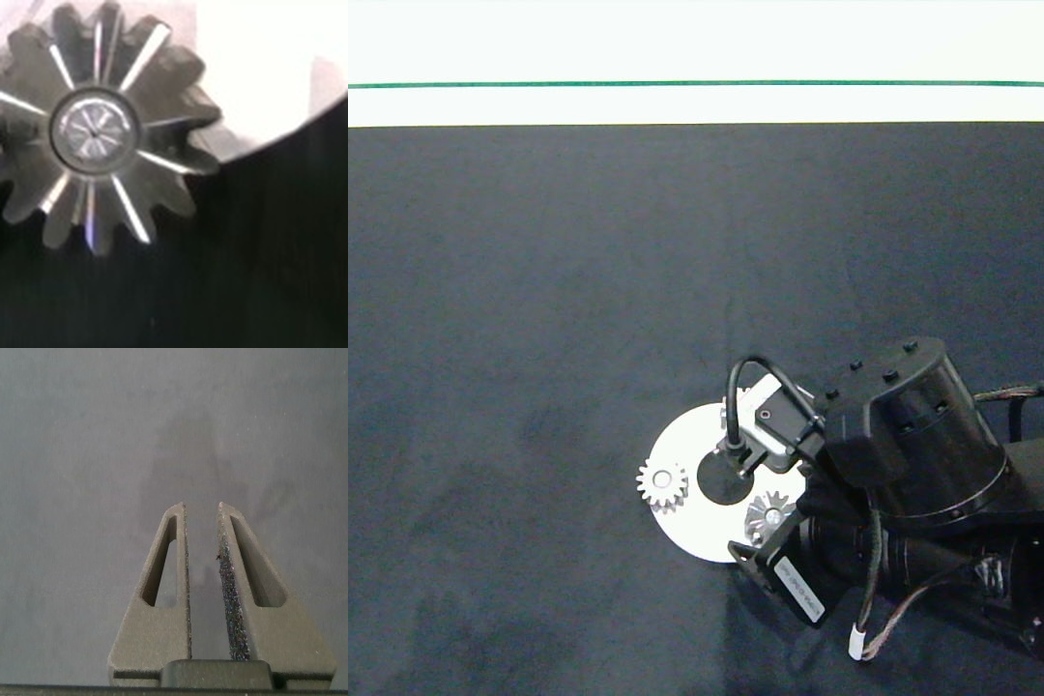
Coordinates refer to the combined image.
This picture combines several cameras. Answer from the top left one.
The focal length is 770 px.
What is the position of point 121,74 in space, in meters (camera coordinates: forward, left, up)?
(0.122, 0.009, 0.016)

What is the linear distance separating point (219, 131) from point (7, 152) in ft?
0.16

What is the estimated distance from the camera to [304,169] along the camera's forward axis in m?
0.17

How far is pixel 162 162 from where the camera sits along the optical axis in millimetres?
122

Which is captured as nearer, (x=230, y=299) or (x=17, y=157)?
(x=17, y=157)

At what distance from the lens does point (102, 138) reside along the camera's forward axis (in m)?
0.12

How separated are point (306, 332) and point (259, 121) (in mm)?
50

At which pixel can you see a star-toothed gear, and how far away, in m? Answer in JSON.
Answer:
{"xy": [93, 135], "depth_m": 0.120}

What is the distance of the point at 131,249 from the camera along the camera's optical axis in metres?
0.17

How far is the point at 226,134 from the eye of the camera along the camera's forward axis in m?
0.15

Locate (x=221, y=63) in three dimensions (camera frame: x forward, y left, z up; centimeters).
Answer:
(15.2, -0.9, 2.2)

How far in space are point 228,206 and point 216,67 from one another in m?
0.03

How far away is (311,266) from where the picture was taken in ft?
0.56

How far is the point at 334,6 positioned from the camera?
0.495ft

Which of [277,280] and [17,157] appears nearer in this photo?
[17,157]

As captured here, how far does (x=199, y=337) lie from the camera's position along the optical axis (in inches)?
6.82

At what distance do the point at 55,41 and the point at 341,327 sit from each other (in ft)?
0.31
